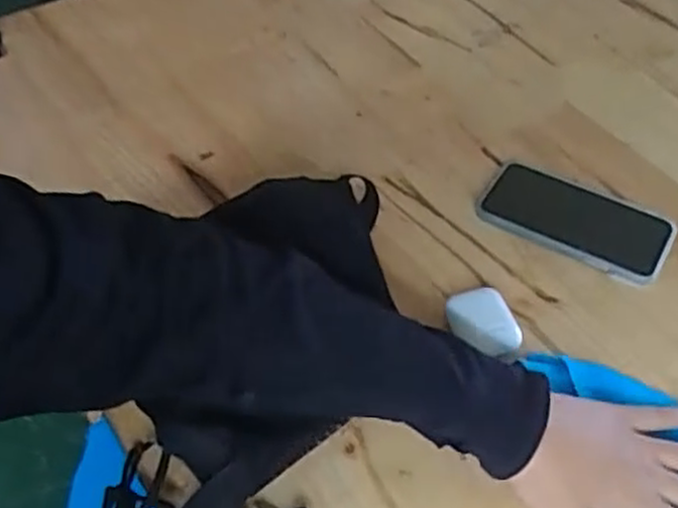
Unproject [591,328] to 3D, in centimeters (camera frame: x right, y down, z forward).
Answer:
(18.2, 5.3, 54.4)

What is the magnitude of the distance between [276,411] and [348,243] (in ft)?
0.442

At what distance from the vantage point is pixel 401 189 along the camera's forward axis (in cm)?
62.6

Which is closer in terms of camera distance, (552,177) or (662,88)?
(552,177)

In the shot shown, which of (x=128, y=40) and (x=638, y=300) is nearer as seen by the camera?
(x=638, y=300)

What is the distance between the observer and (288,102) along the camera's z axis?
709 millimetres

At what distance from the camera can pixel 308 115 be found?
696mm

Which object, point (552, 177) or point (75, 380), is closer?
point (75, 380)

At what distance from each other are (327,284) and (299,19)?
0.430m

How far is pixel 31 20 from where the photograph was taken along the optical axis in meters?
0.758

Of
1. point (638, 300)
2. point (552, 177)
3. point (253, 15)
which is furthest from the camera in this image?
point (253, 15)

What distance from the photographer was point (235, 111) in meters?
0.695

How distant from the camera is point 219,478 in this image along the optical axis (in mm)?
433

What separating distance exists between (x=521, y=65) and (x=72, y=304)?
53.4cm

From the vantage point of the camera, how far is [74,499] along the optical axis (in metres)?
1.163

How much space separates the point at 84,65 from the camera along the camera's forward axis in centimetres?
72.3

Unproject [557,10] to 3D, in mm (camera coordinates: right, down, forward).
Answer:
(233, -260, 810)

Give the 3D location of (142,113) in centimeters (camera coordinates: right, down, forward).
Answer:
(-17.4, -12.5, 67.8)

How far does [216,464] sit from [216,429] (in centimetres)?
1.9

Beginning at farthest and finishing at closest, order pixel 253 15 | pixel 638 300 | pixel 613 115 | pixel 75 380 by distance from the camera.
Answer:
pixel 253 15 > pixel 613 115 > pixel 638 300 > pixel 75 380

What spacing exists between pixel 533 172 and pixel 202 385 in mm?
347

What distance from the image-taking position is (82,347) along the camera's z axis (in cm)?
38.1

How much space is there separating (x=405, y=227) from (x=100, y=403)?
0.910ft
